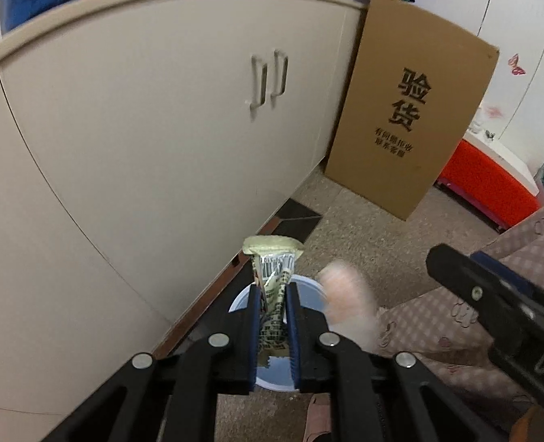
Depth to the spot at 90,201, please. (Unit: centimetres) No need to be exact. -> The camera is 23 cm from the spot at 90,201.
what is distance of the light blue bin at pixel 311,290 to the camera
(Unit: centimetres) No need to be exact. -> About 52 cm.
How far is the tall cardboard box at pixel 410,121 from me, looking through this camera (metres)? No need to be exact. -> That's 0.70 m.
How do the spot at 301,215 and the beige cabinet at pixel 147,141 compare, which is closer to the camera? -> Going with the beige cabinet at pixel 147,141.
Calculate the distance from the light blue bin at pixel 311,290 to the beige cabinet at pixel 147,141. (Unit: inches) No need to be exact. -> Somewhere around 17 in.
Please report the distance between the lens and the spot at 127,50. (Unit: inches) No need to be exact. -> Maybe 7 in.
